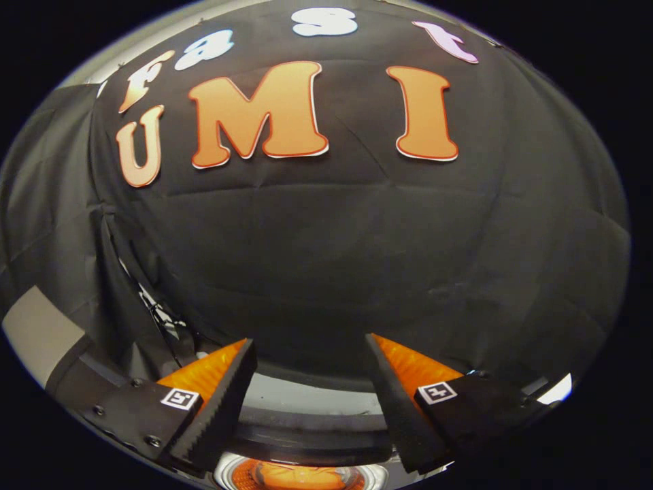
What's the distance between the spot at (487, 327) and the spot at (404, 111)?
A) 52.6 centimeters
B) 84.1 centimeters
B) 84.1 centimeters
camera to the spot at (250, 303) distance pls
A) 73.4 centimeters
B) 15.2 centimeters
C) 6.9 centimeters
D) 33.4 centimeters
A) 73.4 centimeters
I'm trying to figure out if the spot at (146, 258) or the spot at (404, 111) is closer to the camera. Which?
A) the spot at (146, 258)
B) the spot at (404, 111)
B) the spot at (404, 111)
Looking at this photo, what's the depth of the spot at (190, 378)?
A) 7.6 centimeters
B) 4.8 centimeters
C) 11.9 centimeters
A) 7.6 centimeters
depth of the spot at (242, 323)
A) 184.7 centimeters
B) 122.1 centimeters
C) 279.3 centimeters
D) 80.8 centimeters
D) 80.8 centimeters
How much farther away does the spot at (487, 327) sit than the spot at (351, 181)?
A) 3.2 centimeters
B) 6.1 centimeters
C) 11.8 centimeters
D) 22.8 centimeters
C) 11.8 centimeters
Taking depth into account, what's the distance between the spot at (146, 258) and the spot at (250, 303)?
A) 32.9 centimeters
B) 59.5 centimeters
B) 59.5 centimeters
